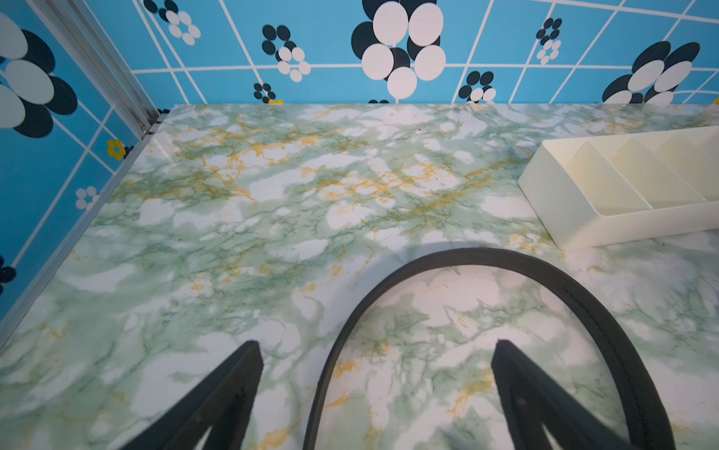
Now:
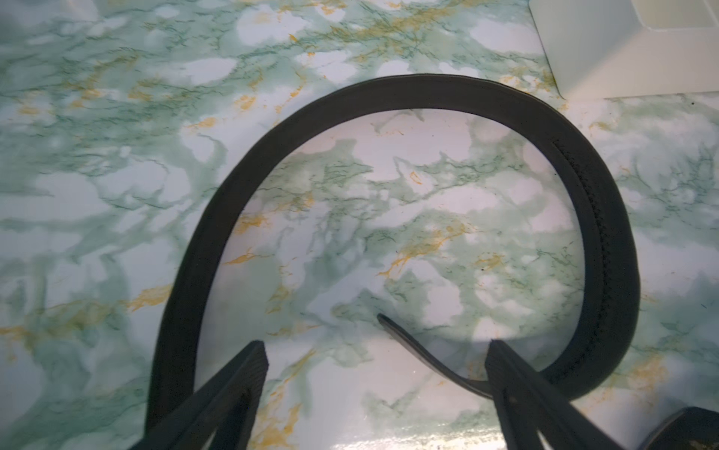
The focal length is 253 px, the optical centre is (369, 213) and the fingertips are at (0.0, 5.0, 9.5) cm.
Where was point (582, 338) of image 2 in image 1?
out of view
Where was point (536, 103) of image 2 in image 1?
[540, 262]
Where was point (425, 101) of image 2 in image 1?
[460, 261]
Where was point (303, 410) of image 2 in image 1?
out of view
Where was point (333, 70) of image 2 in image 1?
[392, 241]
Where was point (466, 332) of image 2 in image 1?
out of view
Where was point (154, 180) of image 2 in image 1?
[275, 335]
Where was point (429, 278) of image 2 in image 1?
[489, 414]
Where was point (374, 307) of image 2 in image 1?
[448, 446]
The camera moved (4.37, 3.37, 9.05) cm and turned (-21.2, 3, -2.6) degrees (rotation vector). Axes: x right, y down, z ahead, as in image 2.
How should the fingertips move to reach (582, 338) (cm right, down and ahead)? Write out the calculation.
Match in image 1: out of view, so can't triangulate
Depth ≈ 17.3 cm
Right of the camera ≈ 14.6 cm
Down from the camera ≈ 8.1 cm
From the fingertips = (right, down, depth) - fingertips = (14.6, 8.1, 17.3) - (0.0, 5.0, 9.5) = (14.6, 3.1, 7.8) cm
Is that point where the fingertips would close? no
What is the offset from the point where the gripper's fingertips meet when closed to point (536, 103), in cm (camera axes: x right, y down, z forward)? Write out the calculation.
Match in image 1: (540, 262)
Lens distortion: small, but non-square pixels can throw off triangulation
Depth ≈ 20.1 cm
Right of the camera ≈ 13.2 cm
Down from the camera ≈ -8.2 cm
From the fingertips = (right, down, depth) - fingertips = (13.2, -8.2, 20.1) - (0.0, 5.0, 9.5) = (13.2, -13.2, 10.6) cm
Is that point where the fingertips would close? no
